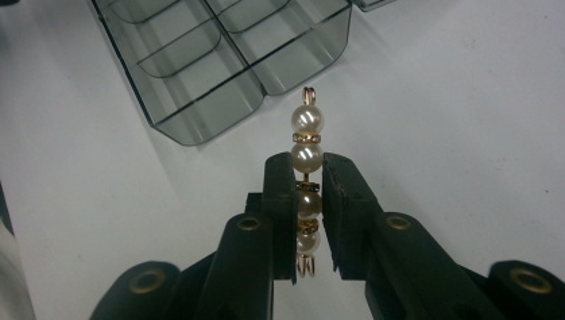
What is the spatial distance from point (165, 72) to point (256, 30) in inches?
2.76

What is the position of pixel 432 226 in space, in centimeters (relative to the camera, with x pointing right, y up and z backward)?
(7.8, -3.5, -15.3)

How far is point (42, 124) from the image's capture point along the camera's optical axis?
0.216m

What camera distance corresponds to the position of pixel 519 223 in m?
0.146

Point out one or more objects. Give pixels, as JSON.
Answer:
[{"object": "pearl pin", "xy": [306, 166]}]

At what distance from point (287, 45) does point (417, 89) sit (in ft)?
0.274

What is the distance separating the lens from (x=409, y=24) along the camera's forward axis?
18.7 centimetres

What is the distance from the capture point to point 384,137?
0.170 m

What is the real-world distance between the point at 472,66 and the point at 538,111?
0.137ft

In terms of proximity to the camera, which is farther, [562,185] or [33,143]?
[33,143]

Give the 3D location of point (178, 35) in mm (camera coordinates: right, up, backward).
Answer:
(-77, 92, -217)

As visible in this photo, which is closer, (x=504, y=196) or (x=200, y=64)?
(x=504, y=196)

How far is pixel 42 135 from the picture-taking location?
21.4 centimetres

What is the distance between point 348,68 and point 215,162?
4.07 inches

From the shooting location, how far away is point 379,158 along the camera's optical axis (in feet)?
0.547

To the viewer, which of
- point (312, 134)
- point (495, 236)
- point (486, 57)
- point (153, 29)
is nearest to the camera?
point (312, 134)

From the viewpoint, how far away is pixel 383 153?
167mm

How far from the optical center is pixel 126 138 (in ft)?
0.658
